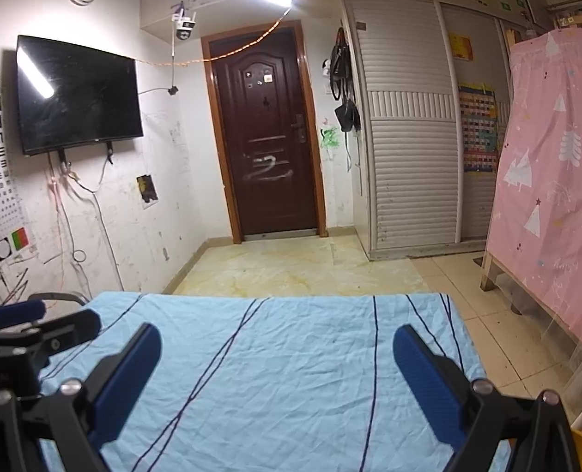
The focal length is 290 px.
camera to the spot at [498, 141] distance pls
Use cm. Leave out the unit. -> 169.1
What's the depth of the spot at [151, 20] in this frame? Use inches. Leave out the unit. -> 57.1
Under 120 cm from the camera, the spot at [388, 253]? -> No.
